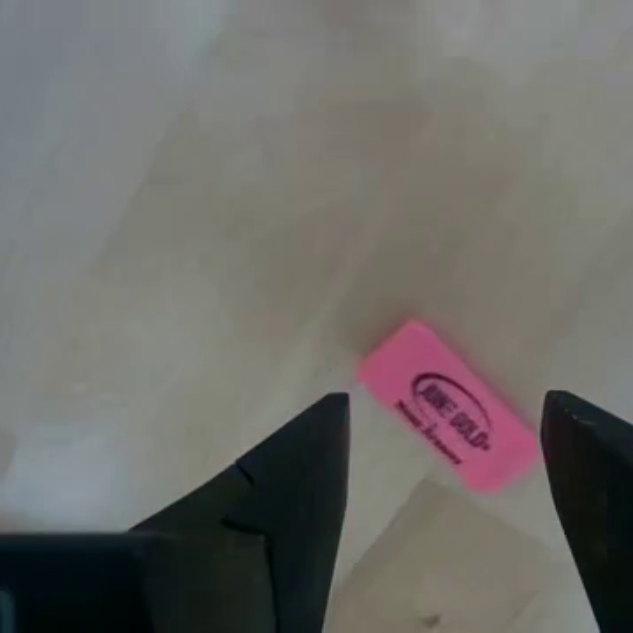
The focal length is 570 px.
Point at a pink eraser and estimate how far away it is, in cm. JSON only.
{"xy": [447, 428], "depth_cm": 13.4}
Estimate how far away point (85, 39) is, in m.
0.112
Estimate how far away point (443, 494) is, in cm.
14.5
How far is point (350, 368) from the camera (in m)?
0.134
